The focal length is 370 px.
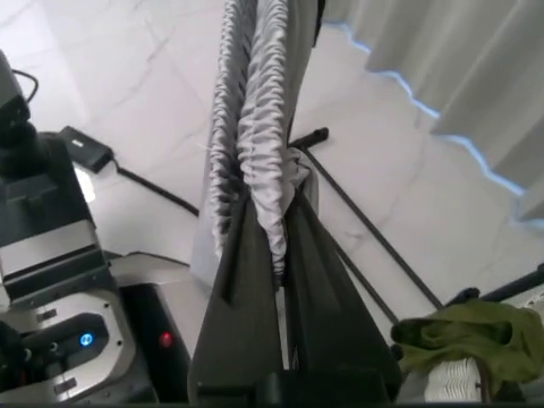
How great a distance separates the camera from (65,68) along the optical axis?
4.713ft

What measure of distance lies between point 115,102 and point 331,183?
884 mm

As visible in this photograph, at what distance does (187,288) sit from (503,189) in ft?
3.900

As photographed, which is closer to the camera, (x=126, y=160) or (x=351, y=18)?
(x=126, y=160)

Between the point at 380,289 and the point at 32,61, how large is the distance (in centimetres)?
159.7

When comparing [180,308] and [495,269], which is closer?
[180,308]

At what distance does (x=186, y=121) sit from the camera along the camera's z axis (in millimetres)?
1391

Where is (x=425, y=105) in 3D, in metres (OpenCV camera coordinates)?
(0.618, -0.398, 1.541)

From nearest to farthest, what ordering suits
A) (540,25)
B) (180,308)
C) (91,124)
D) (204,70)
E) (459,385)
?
(459,385), (180,308), (540,25), (91,124), (204,70)

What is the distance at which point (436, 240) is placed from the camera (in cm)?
123.8

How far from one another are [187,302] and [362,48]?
4.706ft

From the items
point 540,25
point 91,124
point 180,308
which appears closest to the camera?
point 180,308

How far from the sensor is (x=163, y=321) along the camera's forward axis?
0.753m

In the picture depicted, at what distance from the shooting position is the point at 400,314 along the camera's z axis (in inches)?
42.99

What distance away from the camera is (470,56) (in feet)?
4.290

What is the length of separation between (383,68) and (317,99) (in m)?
0.342

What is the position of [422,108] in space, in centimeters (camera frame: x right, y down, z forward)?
(60.6, -39.0, 154.4)

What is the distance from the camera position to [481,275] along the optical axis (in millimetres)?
1190

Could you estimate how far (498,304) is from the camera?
62.9 centimetres

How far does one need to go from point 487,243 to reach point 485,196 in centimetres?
18.9

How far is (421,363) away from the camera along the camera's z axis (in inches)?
26.78

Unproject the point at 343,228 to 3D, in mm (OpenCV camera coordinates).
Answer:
(231, 79, 1224)
